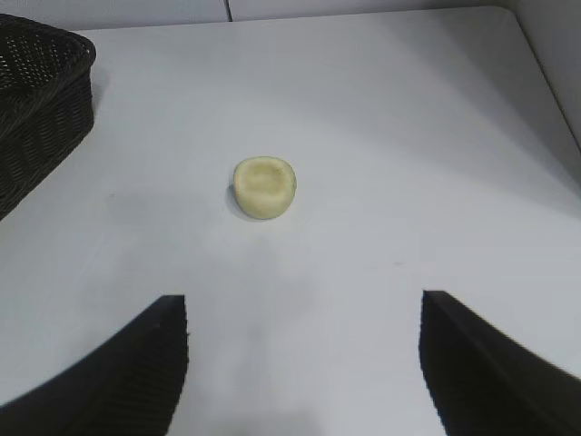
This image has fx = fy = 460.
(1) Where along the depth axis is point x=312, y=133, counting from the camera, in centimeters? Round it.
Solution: 53 cm
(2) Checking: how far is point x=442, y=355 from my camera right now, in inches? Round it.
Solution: 4 in
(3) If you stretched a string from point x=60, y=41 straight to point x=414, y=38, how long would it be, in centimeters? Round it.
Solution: 45 cm
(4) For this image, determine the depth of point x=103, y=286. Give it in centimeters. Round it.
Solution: 40 cm
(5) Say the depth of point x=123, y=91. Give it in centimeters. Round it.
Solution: 60 cm
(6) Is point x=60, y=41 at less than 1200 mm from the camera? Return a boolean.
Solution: True
